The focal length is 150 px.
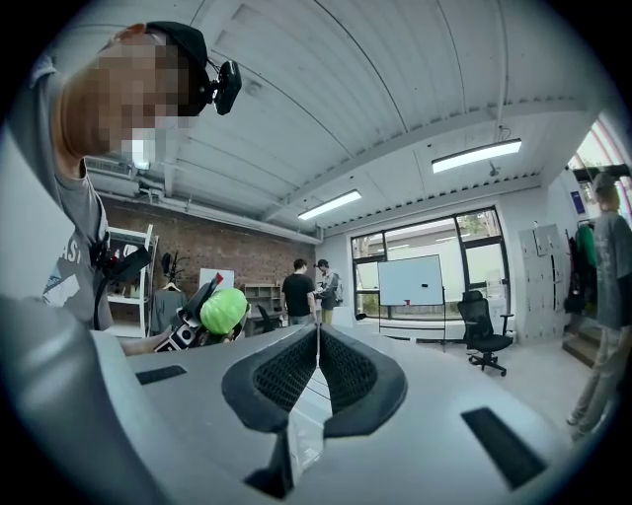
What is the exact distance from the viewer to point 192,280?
2.11m

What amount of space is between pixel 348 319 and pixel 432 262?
2.29m

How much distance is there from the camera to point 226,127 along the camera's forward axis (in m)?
1.15

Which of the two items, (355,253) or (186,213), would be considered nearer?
(186,213)

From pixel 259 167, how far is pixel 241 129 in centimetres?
62.2

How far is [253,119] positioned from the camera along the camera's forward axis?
1.13 meters

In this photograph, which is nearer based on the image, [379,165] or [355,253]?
[379,165]

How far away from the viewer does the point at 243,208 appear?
2.95 meters

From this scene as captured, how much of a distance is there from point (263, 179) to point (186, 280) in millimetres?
2130

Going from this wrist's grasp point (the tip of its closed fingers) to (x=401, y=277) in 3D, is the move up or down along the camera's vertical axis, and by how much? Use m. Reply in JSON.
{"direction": "down", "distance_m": 0.411}

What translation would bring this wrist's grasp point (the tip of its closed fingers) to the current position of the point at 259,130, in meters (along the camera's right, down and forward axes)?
(-0.606, -1.362, 1.160)

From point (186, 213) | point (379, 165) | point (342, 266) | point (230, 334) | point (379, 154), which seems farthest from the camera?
point (342, 266)

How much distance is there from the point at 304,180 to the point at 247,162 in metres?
0.88

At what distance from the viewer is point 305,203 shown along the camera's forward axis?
9.432ft

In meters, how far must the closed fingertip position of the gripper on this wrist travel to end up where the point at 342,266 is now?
3.95

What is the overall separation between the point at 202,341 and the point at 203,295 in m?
0.10

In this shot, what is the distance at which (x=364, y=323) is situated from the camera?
293.8 centimetres

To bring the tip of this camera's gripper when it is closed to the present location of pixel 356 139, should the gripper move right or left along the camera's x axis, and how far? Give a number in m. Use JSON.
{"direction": "right", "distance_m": 0.463}

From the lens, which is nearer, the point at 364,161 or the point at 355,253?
the point at 364,161

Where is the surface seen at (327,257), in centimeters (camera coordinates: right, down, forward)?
(31.0, 13.9, 433.6)

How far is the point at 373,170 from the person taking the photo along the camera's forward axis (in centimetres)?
190.8

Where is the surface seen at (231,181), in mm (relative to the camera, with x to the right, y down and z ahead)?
(-1344, -1128, 2038)

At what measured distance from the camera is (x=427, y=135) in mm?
1081

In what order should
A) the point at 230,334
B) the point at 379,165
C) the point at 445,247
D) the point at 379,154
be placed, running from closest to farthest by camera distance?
the point at 230,334 < the point at 379,154 < the point at 379,165 < the point at 445,247

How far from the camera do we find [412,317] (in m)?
2.87

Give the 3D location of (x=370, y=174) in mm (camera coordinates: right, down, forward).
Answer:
(806, -1183, 2002)

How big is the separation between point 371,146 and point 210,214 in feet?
8.73
